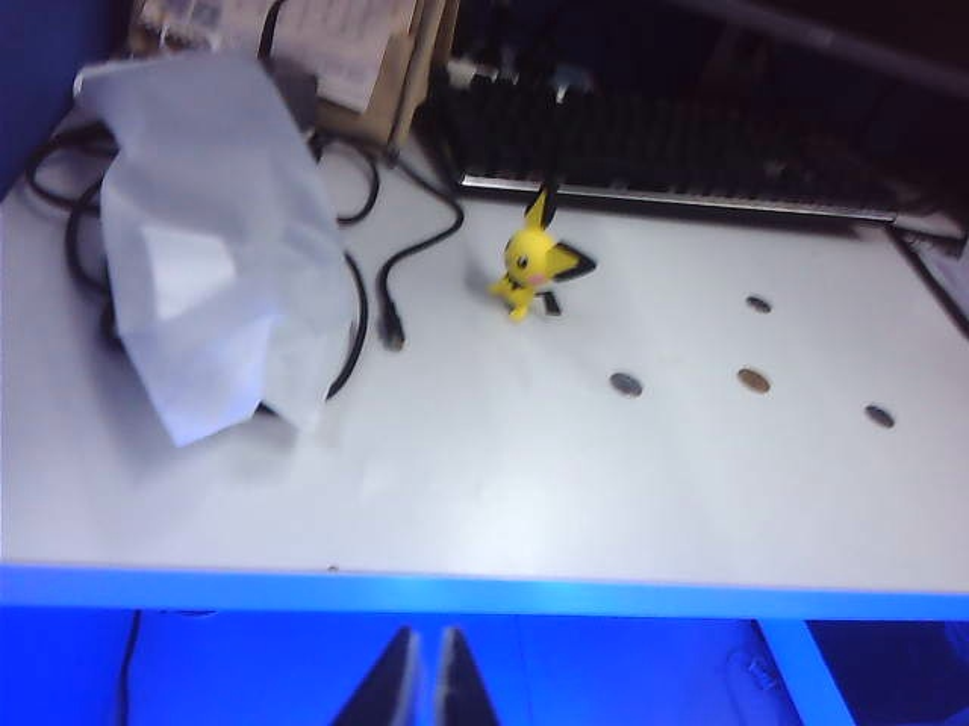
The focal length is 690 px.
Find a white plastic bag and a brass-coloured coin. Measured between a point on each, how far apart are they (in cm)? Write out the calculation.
White plastic bag: pixel (214, 244), depth ≈ 32.7 cm
Brass-coloured coin: pixel (756, 380), depth ≈ 42.4 cm
Difference across the image ≈ 30.1 cm
Depth difference = 42.4 − 32.7 = 9.7 cm
Total distance = √(difference across the image² + depth difference²) = √(30.1² + 9.7²) = 31.6 cm
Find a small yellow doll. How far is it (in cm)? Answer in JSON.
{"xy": [538, 268], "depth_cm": 37.5}
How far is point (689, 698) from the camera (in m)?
1.004
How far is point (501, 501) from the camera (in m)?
0.298
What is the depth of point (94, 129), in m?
0.397
